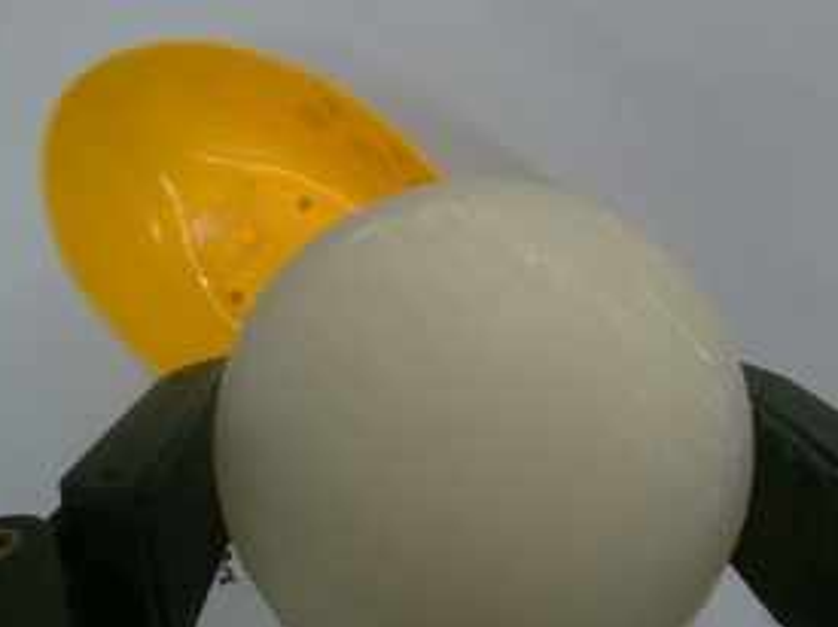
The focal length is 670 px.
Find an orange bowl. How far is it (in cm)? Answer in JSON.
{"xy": [211, 196], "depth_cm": 18.0}
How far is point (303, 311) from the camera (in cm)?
7.9
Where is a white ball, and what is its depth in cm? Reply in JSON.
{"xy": [479, 448], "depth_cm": 7.6}
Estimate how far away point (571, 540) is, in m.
0.077
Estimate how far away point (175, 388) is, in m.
0.087
